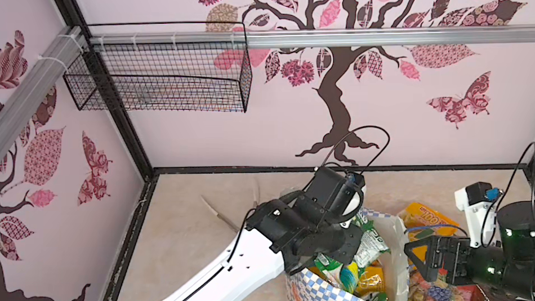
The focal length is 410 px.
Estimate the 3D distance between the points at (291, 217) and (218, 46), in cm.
58.5
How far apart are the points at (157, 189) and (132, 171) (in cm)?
9.8
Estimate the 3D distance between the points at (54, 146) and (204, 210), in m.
0.382
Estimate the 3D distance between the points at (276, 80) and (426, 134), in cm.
43.1
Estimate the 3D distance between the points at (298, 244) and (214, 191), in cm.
74.4
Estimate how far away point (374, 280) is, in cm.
92.9
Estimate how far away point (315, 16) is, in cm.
92.6
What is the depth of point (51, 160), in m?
0.852
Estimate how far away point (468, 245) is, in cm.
57.1
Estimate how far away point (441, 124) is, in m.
1.176
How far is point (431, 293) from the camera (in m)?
0.903
